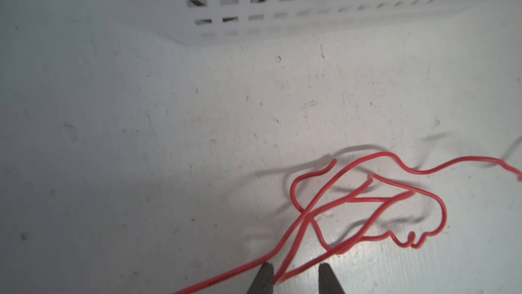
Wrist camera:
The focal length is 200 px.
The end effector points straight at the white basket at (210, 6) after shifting 0.032 m left and 0.105 m up.
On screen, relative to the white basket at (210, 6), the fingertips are lower.
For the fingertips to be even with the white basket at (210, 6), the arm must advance 0.041 m.
